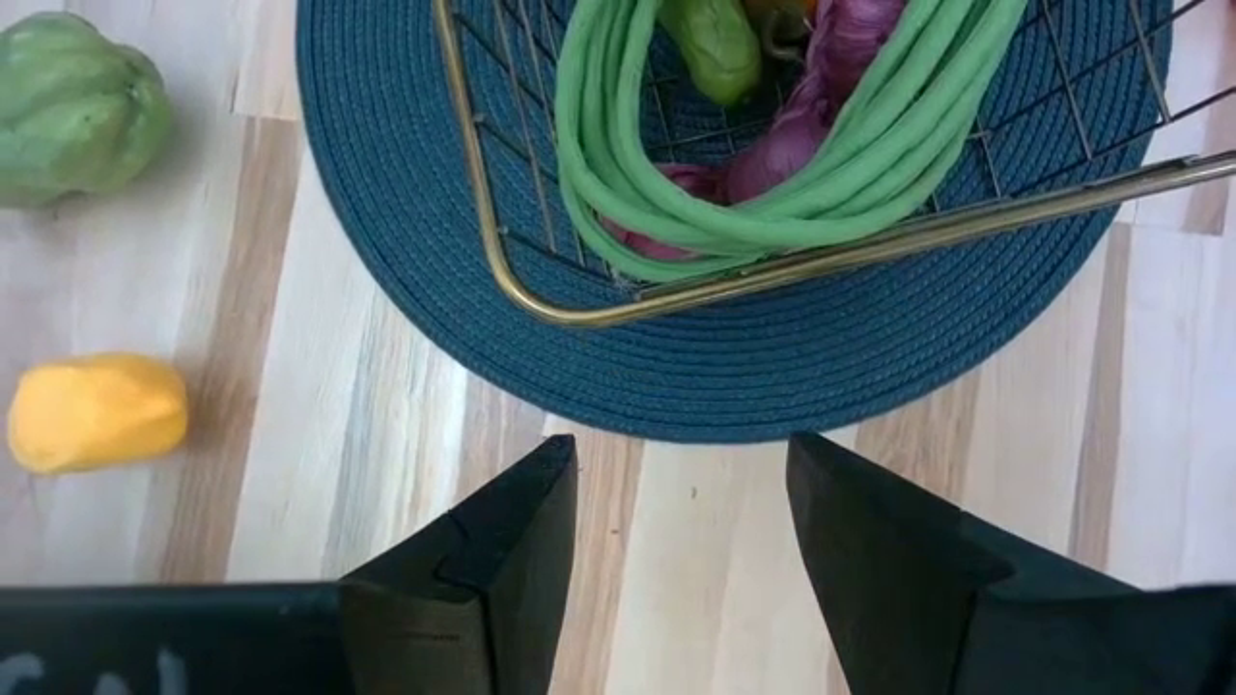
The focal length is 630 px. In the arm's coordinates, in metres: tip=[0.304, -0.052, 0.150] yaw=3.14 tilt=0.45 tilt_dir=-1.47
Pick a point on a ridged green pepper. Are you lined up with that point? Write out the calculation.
Ridged green pepper: pixel (84, 97)
Going straight down, the gripper lands at: (669, 434)
Offset right in the image ≈ -0.227 m
Offset up in the image ≈ 0.133 m
Image right, in the arm's axes = (cos(yaw), sin(yaw)) = (cos(3.14), sin(3.14)) = (-1.000, 0.002)
Image up, in the arm's axes = (-sin(yaw), cos(yaw)) = (-0.002, -1.000)
Move = offset right · image right + offset up · image up = -0.227 · (-1.000, 0.002) + 0.133 · (-0.002, -1.000) = (0.227, -0.133) m
Target = tip + move = (0.304, -0.052) + (0.227, -0.133) = (0.531, -0.185) m
Length of the move = √(0.227² + (-0.133)²) = 0.263 m
Lined up (within 0.02 m)? 0.263 ≥ 0.02, so no
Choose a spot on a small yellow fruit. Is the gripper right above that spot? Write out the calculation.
Small yellow fruit: pixel (101, 406)
Going straight down, the gripper lands at: (669, 434)
Offset right in the image ≈ -0.223 m
Offset up in the image ≈ 0.013 m
Image right, in the arm's axes = (cos(yaw), sin(yaw)) = (cos(3.14), sin(3.14)) = (-1.000, 0.002)
Image up, in the arm's axes = (-sin(yaw), cos(yaw)) = (-0.002, -1.000)
Move = offset right · image right + offset up · image up = -0.223 · (-1.000, 0.002) + 0.013 · (-0.002, -1.000) = (0.223, -0.013) m
Target = tip + move = (0.304, -0.052) + (0.223, -0.013) = (0.527, -0.065) m
Length of the move = √(0.223² + (-0.013)²) = 0.223 m
Lined up (within 0.02 m)? 0.223 ≥ 0.02, so no
